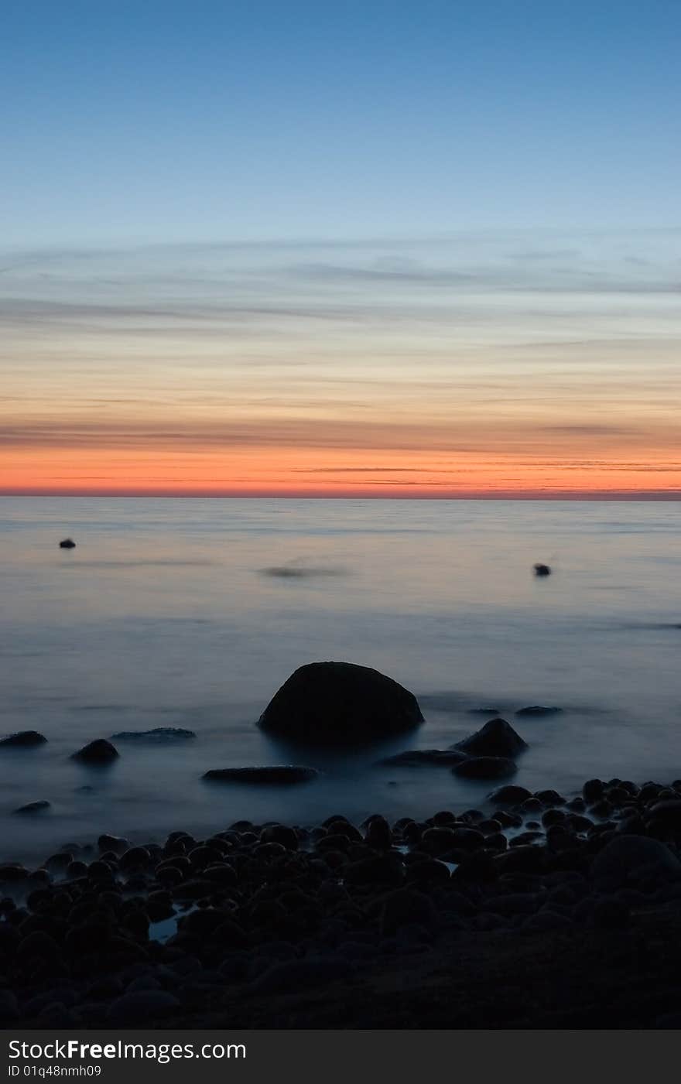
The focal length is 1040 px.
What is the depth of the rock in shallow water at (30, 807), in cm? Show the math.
Endpoints: (14, 812), (49, 804)
Physical span ≈ 37.2 cm
Apparent span = √((49 - 14)² + (812 - 804)²) = 36 px
Depth = focal length · physical span / apparent span = 1040 · 37.2 / 36 = 1074.7 cm
